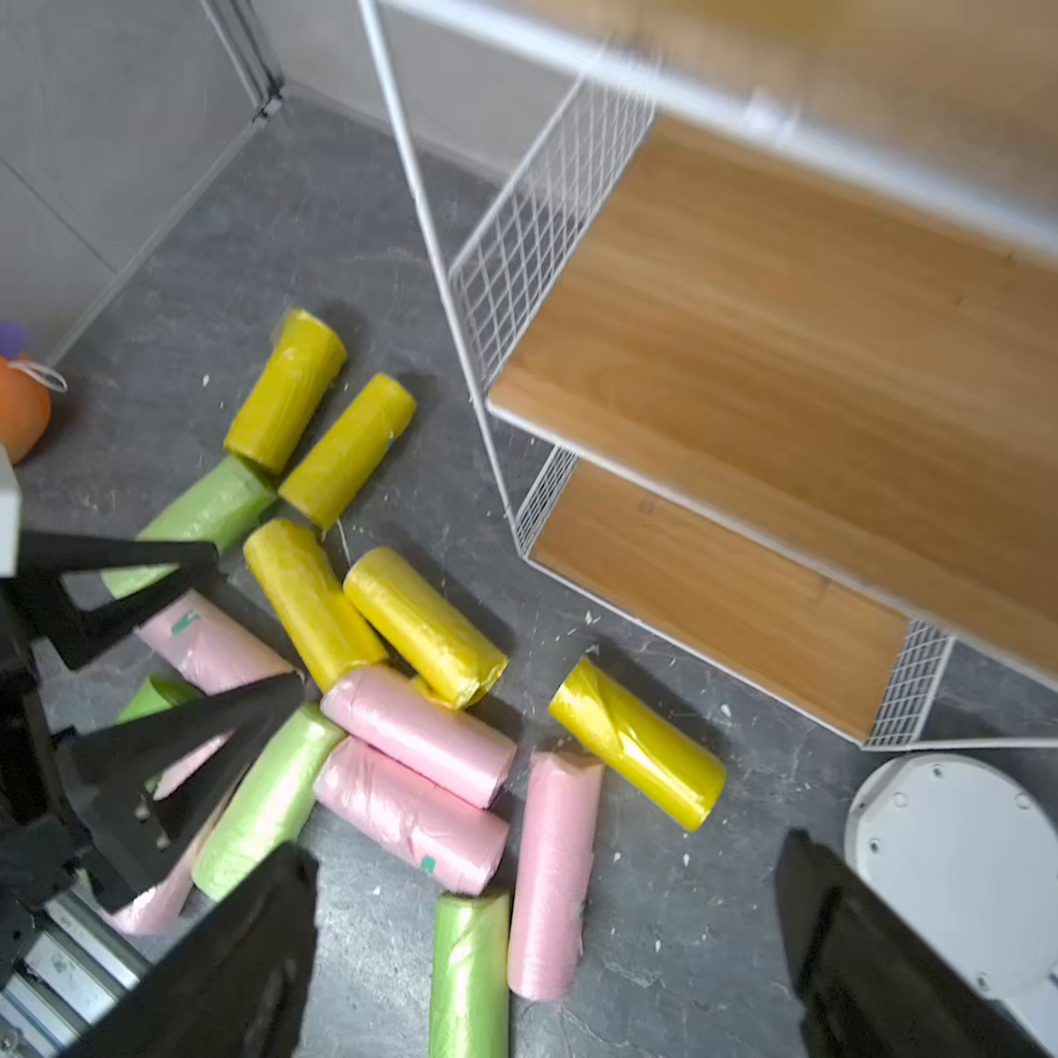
**Question:** After turning the printed photo 360 degrees, which side of the yellow roll at pixel column 611, row 721 is the pink roll at pixel column 452, row 747 on, right or left?
**Answer:** Left.

**Question:** If the picture loses rows of pixels from its top, does the yellow roll at pixel column 611, row 721 outlast the green roll at pixel column 470, row 942?
**Answer:** No.

**Question:** An instruction says 'move ___ from the yellow roll at pixel column 611, row 721 to reach the pink roll at pixel column 452, row 747' in the camera's view. Which word would make it wrong, right or left?
**Answer:** Right.

